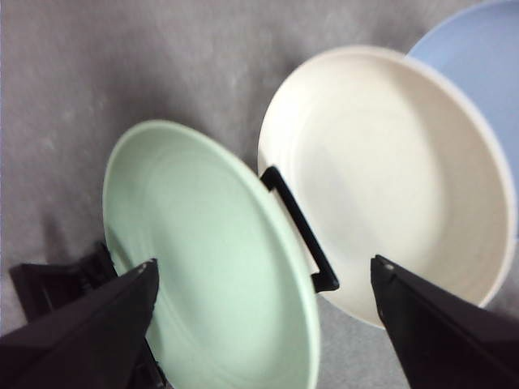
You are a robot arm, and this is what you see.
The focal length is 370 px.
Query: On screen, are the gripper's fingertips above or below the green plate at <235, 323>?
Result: Above.
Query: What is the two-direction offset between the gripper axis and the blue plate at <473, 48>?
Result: Right: 17.2 centimetres, up: 7.9 centimetres.
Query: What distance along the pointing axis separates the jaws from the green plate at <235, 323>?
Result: 7.3 centimetres.
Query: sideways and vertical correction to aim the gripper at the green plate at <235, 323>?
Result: Left: 1.9 centimetres, down: 8.5 centimetres.
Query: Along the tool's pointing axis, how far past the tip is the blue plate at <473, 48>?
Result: 21.5 centimetres.
